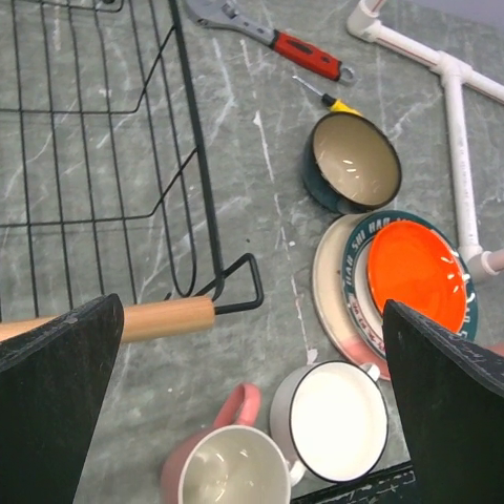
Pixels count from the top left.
Question for the scene: gripper goes 10 cm ahead in its facing direction — is the dish rack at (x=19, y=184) still beyond it?
A) Yes
B) No
A

how far is the hand from the pink mug at (x=226, y=467) at the finger tips
A) 28.5 cm
B) 62.0 cm
A

What's the lateral misalignment of the white mug at (x=328, y=404) relative to the jaws?
A) left 6.1 cm
B) right 6.1 cm
B

Estimate how much forward motion is left before the fingertips come level with the white mug at (x=328, y=404).
A) 3.7 cm
B) 1.7 cm
C) 8.0 cm
C

You're trying to reach the dish rack. Move left or right?
A) right
B) left
B

